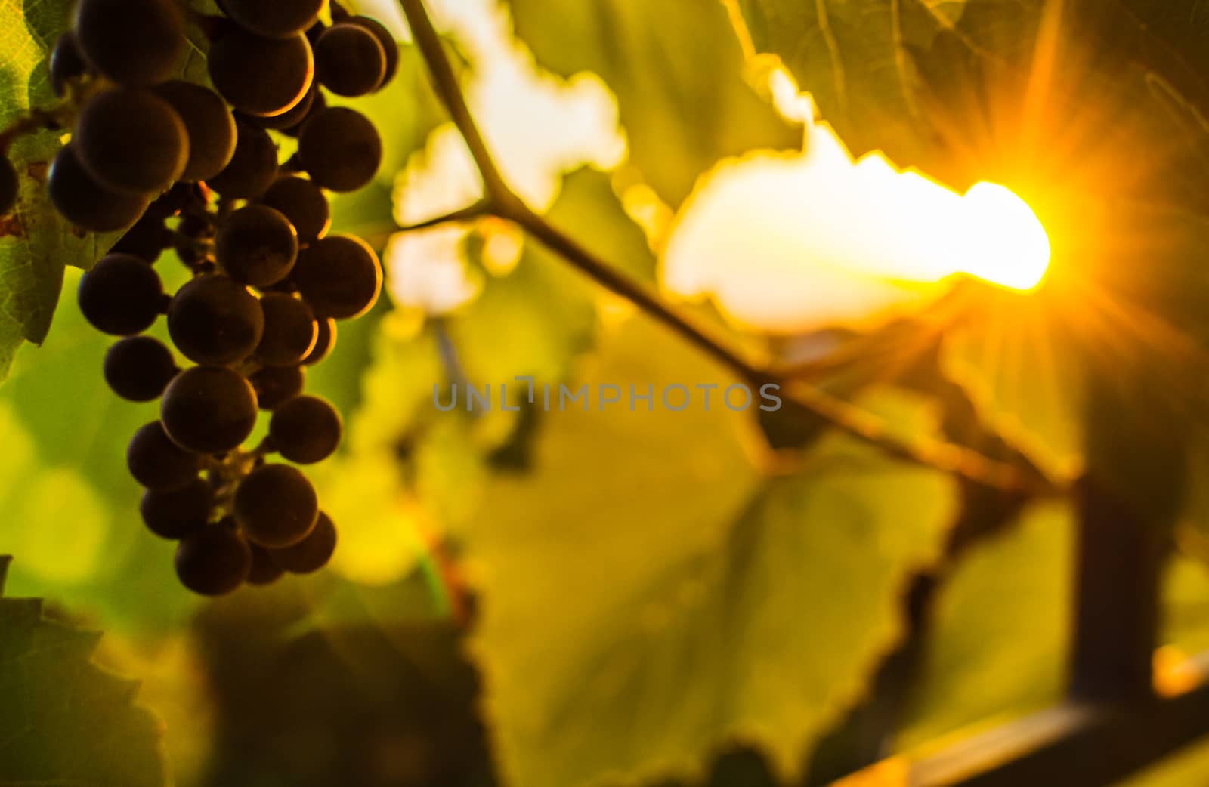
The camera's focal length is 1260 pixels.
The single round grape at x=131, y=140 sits 0.15 metres from the camera.
